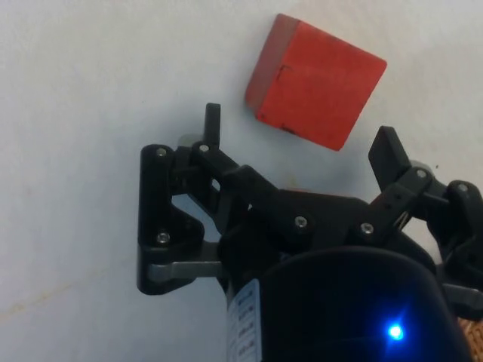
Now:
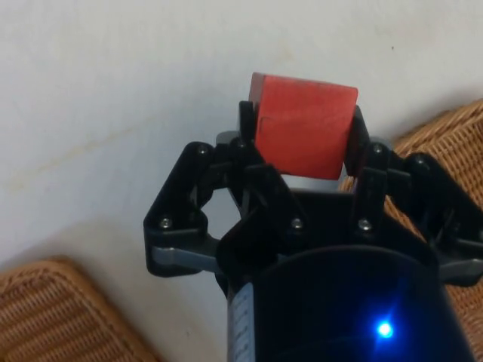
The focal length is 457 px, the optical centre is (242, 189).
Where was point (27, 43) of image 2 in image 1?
out of view
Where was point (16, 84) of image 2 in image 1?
out of view
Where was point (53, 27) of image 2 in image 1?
out of view
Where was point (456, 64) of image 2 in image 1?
out of view
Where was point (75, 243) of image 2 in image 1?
out of view
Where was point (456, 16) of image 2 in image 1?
out of view
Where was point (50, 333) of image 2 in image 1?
out of view
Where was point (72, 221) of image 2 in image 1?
out of view
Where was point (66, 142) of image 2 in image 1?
out of view
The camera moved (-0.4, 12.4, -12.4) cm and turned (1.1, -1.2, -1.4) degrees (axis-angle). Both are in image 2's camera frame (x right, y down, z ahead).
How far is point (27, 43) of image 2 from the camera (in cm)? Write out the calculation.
Match in image 1: out of view, so can't triangulate
Depth ≈ 39.1 cm
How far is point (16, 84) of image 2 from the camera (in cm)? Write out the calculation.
Match in image 1: out of view, so can't triangulate
Depth ≈ 40.3 cm
